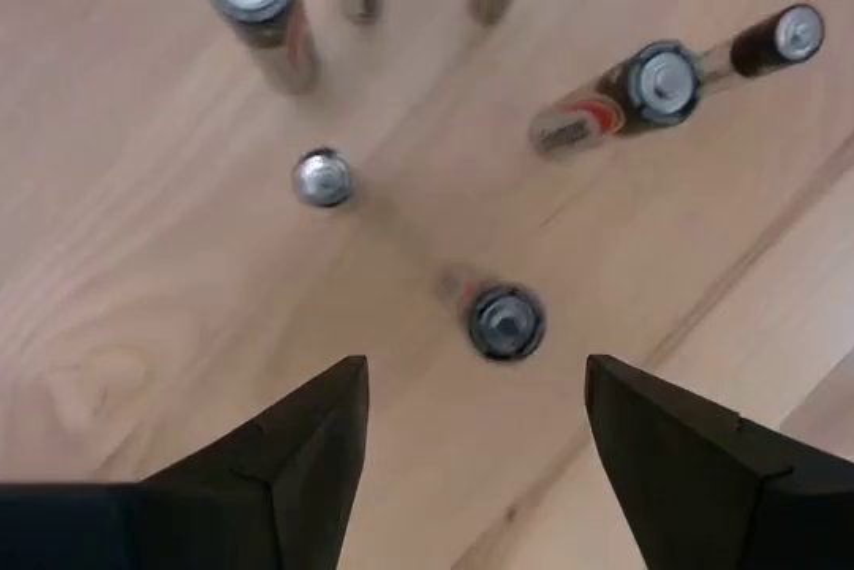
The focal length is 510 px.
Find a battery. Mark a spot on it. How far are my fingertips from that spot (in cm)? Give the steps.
Where the fingertips would meet: pixel (477, 379), depth: about 11.0 cm
Battery: pixel (641, 100), depth: about 8.5 cm
Forward = object depth - fingertip depth = 8.5 - 11.0 = -2.5 cm
Right of the fingertips: about 2.5 cm
Down from the fingertips: about -5.1 cm
Total distance = sqrt(forward^2 + right^2 + down^2) = sqrt((-2.5)^2 + 2.5^2 + (-5.1)^2) = 6.2 cm
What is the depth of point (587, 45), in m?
0.13
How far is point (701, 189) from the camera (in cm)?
13.9
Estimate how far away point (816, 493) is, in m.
0.05
